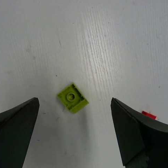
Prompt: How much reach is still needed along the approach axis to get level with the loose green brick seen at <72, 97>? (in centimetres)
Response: Measured along the approach axis, the fingertips are short of the loose green brick seen at <72, 97> by 3.7 centimetres.

